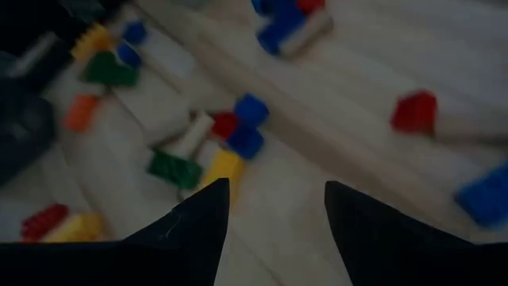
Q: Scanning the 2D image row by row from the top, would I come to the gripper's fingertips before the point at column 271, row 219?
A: yes
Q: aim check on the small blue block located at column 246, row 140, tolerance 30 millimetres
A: no
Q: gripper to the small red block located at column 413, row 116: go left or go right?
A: right
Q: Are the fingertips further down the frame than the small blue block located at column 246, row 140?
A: yes
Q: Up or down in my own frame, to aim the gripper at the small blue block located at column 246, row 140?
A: down
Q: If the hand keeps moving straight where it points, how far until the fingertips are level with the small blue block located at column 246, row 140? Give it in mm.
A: ~186 millimetres
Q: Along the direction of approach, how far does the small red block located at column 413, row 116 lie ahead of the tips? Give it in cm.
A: ~13.6 centimetres
